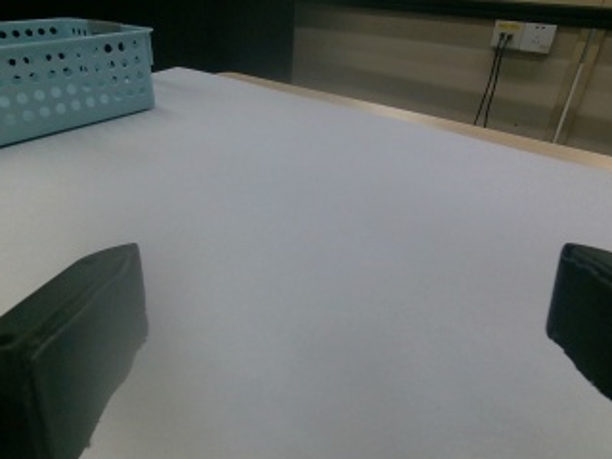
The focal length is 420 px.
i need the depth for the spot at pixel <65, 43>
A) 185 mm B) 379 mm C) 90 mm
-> B) 379 mm
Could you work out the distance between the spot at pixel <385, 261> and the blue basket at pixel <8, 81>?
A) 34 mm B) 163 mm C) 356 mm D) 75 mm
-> C) 356 mm
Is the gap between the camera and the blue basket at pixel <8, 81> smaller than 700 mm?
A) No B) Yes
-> B) Yes
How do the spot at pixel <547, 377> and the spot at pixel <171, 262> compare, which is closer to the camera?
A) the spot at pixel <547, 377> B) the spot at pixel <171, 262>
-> A) the spot at pixel <547, 377>
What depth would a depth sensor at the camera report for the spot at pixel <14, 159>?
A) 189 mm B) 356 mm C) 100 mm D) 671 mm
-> B) 356 mm
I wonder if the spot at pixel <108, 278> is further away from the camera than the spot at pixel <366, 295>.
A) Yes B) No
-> B) No
